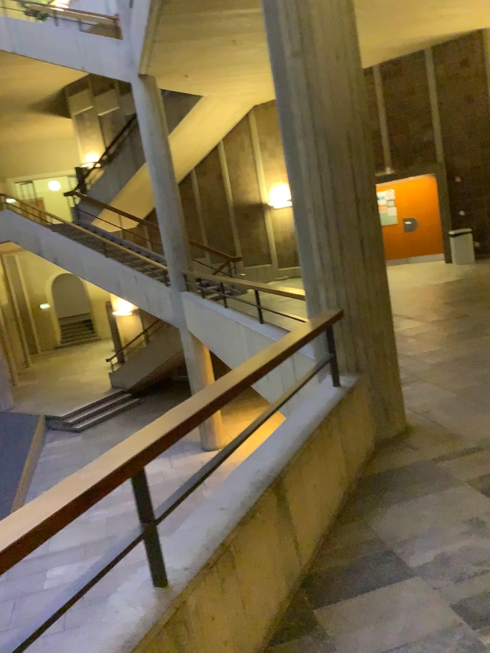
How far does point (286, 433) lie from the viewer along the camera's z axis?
259 centimetres

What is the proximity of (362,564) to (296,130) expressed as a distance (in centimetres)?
233

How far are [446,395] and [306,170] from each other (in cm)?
204

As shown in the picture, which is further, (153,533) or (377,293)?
(377,293)

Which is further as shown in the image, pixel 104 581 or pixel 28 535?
pixel 104 581

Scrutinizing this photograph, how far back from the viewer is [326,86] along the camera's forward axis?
3.08 meters

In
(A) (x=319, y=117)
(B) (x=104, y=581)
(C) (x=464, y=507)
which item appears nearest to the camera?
(B) (x=104, y=581)

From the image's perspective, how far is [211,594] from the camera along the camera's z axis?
1.71m

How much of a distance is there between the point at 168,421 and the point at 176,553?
16.9 inches

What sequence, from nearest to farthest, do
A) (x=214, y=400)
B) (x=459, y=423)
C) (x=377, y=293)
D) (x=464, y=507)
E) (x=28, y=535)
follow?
(x=28, y=535) < (x=214, y=400) < (x=464, y=507) < (x=377, y=293) < (x=459, y=423)

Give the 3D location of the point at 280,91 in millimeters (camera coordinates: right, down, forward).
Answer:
(215, -1328, 3166)

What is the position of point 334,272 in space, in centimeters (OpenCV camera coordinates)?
(55, -28, 328)

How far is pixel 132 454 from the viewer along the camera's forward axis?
59.2 inches

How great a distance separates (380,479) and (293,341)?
1022mm

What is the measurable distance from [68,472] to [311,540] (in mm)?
1117

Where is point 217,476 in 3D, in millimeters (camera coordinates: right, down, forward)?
(-111, 648, 2230)

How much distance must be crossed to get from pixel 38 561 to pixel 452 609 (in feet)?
4.89

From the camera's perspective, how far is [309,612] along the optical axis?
2082 mm

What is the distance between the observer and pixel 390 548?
2.37 meters

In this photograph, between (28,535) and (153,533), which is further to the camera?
(153,533)

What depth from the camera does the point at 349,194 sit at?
3205 mm

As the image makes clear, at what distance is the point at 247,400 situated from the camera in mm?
2320

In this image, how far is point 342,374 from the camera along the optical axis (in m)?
3.32
